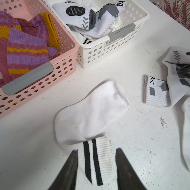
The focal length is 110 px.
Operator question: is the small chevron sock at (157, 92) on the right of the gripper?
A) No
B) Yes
B

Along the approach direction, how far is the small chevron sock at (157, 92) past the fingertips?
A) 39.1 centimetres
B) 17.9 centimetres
B

